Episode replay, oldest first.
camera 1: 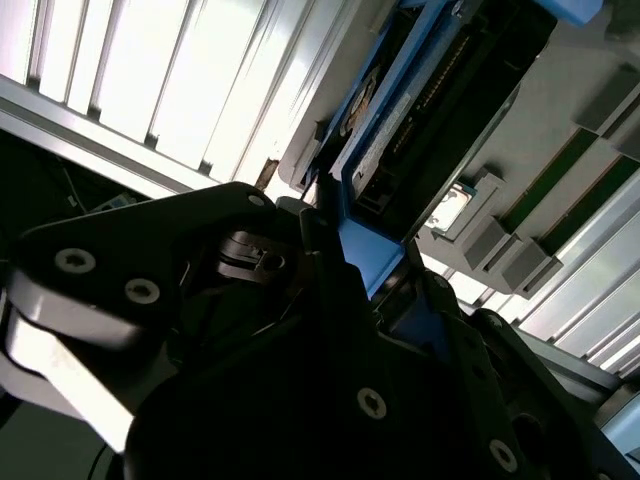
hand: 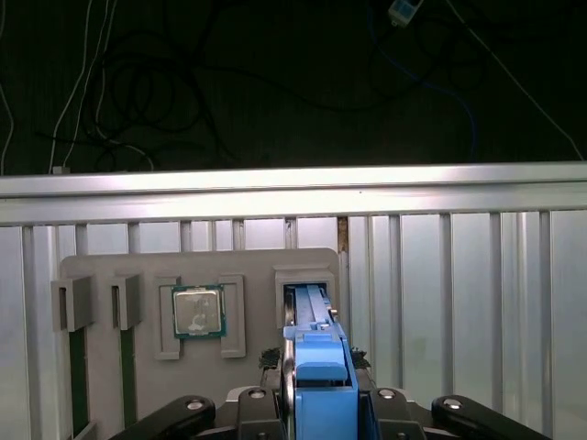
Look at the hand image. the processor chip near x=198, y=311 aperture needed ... 36 mm
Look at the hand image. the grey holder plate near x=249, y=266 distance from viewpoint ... 268 mm
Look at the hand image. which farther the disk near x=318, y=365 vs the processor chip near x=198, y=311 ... the processor chip
